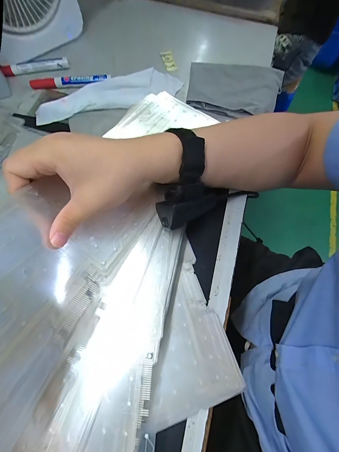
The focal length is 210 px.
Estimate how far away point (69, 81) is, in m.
0.367
